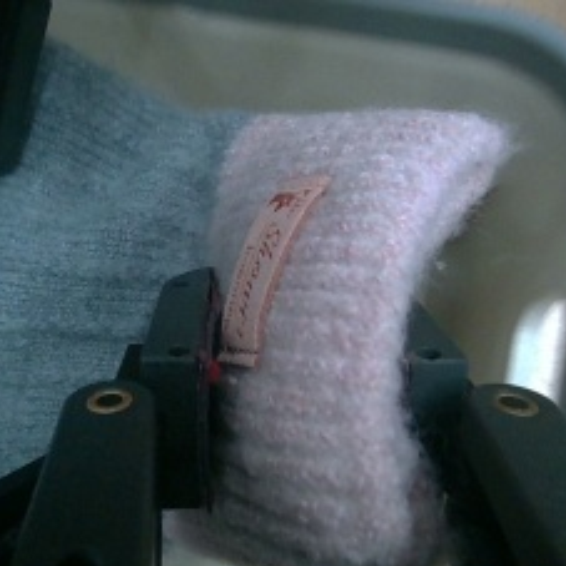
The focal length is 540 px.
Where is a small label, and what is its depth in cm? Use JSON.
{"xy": [283, 215], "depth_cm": 9.3}
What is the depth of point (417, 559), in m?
0.073
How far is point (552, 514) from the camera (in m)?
0.053
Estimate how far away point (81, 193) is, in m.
0.143
